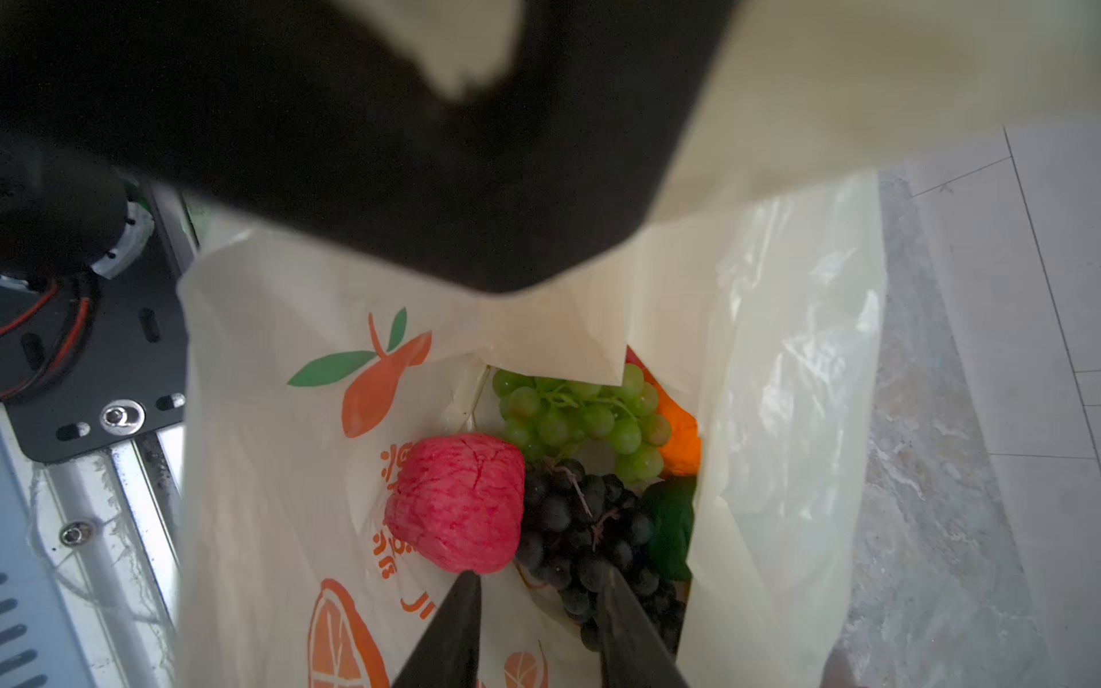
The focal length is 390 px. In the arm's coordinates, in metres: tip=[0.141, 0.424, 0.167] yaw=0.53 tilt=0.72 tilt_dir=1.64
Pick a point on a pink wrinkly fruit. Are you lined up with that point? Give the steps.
Pink wrinkly fruit: pixel (458, 501)
Going straight down, the gripper lands at: (466, 513)
Gap right in the image ~ -0.003 m
Gap up in the image ~ 0.005 m
Image right, in the arm's axes = (cos(yaw), sin(yaw)) = (cos(0.53), sin(0.53)) = (0.863, 0.506)
Image up, in the arm's axes = (-sin(yaw), cos(yaw)) = (-0.506, 0.863)
Move = gap right * image right + gap up * image up = -0.003 * (0.863, 0.506) + 0.005 * (-0.506, 0.863) = (-0.005, 0.003) m
Goal = tip + move = (0.141, 0.424) + (-0.005, 0.003) = (0.136, 0.427) m
Distance to move = sqrt((-0.005)**2 + 0.003**2) = 0.006 m
Lined up (within 0.02 m)? 0.006 < 0.02, so yes
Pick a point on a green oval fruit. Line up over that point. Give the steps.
Green oval fruit: pixel (670, 524)
Going straight down, the gripper lands at: (466, 513)
Gap right in the image ~ 0.122 m
Gap up in the image ~ -0.013 m
Image right, in the arm's axes = (cos(yaw), sin(yaw)) = (cos(0.53), sin(0.53)) = (0.863, 0.506)
Image up, in the arm's axes = (-sin(yaw), cos(yaw)) = (-0.506, 0.863)
Move = gap right * image right + gap up * image up = 0.122 * (0.863, 0.506) + (-0.013) * (-0.506, 0.863) = (0.112, 0.051) m
Goal = tip + move = (0.141, 0.424) + (0.112, 0.051) = (0.253, 0.475) m
Distance to move = sqrt(0.112**2 + 0.051**2) = 0.123 m
Lined up already (within 0.02 m)? 0.123 >= 0.02, so no
